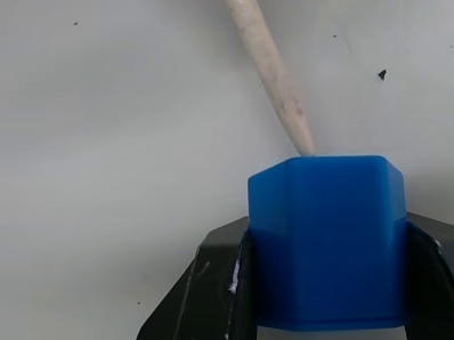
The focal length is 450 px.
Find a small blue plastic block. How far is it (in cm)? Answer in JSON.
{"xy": [326, 216], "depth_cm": 7.7}
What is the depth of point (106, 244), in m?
0.103
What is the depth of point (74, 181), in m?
0.106
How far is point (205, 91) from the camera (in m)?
0.106
